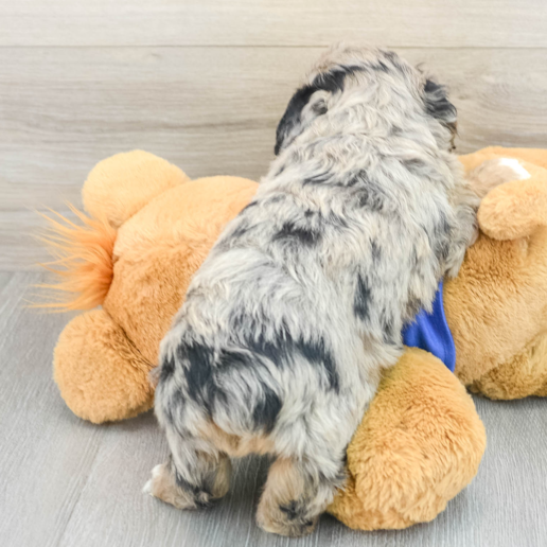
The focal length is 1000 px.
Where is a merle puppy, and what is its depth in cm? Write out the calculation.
Pixel: (315, 288)
Endpoints: (205, 505), (412, 68)
Size in pixels = sqrt((412 - 205)^2 + (505 - 68)^2) = 484 px
Physical size ≈ 29.8 cm
Depth = focal length * physical size / size in pixels = 1000 * 29.8 / 484 = 61.6 cm
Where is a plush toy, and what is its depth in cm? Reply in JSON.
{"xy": [482, 313], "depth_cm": 70.3}
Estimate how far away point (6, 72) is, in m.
0.835
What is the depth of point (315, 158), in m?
0.651
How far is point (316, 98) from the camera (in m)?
0.690
